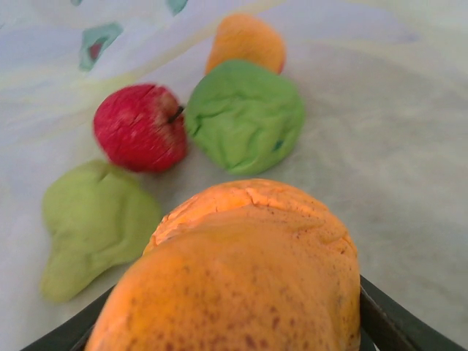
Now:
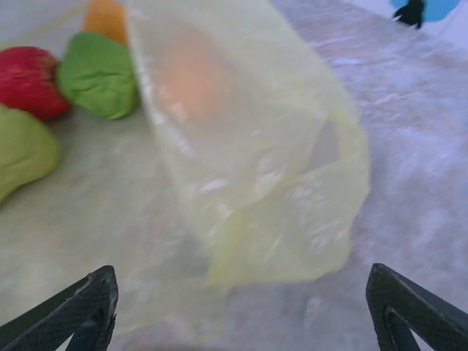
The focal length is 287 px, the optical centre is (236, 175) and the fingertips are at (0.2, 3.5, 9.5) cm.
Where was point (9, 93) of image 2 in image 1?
[116, 144]
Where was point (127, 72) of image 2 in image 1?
[276, 98]
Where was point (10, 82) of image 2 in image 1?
[119, 131]
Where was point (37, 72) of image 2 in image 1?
[149, 116]
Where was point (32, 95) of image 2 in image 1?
[140, 146]
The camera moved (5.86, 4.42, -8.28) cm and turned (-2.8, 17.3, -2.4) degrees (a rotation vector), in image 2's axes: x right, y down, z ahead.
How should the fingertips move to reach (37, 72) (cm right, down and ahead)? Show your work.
Match in image 1: (149, 116)
Lens distortion: too large to triangulate
Depth by eye ≈ 23.6 cm
Right of the camera ≈ -16.6 cm
Down from the camera ≈ -8.7 cm
Offset = (right, down, depth) - fingertips = (-16.6, -8.7, 23.6) - (0.2, 3.5, 9.5) = (-16.8, -12.2, 14.1) cm
Would the fingertips close on that exact spot? no
